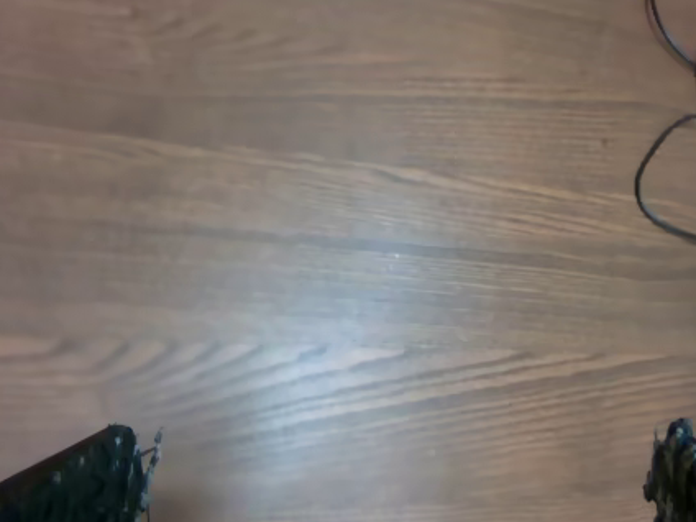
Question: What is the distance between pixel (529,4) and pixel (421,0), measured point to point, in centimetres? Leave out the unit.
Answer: 12.9

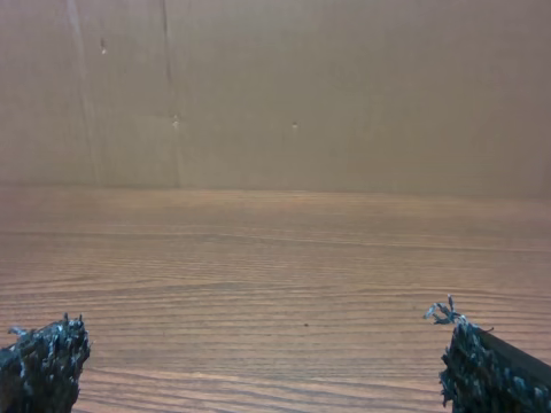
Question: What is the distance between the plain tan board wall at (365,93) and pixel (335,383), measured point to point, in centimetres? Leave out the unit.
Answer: 42.6

